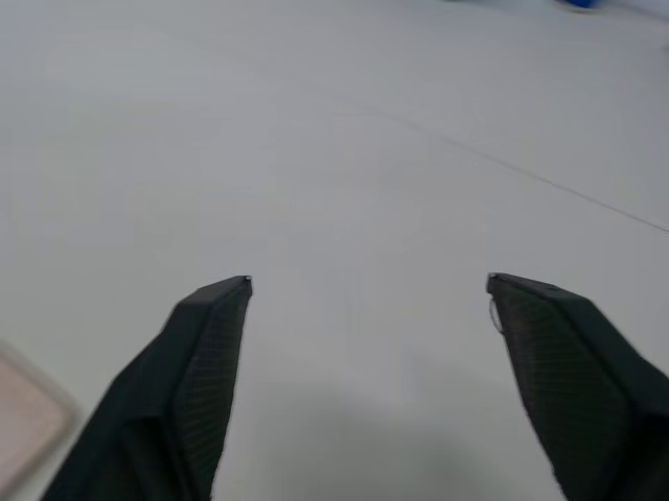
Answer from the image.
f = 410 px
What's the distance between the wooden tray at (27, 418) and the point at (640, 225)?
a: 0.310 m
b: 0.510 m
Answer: a
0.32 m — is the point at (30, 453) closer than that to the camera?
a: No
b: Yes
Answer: b
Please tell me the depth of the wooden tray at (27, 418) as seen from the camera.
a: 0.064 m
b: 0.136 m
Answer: b
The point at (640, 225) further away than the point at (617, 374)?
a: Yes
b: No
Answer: a
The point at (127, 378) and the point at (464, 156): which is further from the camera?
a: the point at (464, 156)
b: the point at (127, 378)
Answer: a
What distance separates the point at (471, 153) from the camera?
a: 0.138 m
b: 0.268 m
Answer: b
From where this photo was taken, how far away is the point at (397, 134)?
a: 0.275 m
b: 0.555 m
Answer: a
